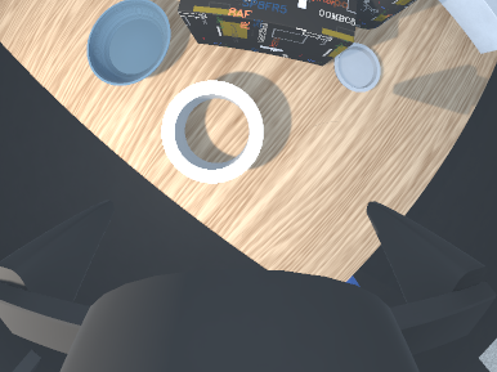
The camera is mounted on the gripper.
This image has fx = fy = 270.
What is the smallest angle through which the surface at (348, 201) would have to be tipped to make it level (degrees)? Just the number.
0
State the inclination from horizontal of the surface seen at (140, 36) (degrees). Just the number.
0
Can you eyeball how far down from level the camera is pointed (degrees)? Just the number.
77
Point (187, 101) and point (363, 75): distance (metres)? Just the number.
0.212
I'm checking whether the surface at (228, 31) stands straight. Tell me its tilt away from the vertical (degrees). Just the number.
0
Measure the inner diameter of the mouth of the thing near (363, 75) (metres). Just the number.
0.052
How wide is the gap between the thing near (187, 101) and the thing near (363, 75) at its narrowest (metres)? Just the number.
0.104
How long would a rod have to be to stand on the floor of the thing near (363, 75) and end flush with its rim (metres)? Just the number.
0.007
